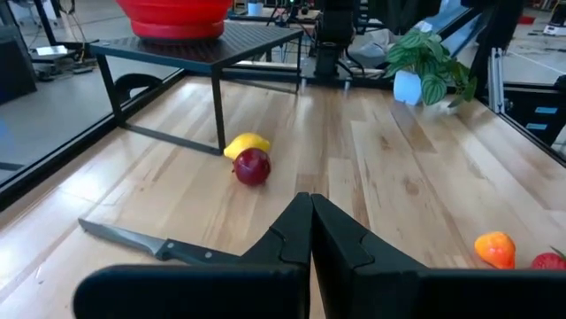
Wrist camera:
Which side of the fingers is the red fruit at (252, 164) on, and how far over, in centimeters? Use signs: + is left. +5.1
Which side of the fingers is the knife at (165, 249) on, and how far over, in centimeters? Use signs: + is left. +12.3
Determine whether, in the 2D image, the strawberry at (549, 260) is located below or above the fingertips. below
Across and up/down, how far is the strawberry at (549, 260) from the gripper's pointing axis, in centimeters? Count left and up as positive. [-22.5, -11.4]
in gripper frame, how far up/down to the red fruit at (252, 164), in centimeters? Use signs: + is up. -6.9
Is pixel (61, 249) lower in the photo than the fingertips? yes
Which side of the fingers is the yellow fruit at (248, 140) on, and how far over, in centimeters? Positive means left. +6.2
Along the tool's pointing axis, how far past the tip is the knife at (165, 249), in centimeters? 12.8
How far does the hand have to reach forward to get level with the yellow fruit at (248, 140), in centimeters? 29.3
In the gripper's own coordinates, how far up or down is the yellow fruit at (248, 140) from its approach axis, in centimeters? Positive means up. -5.4
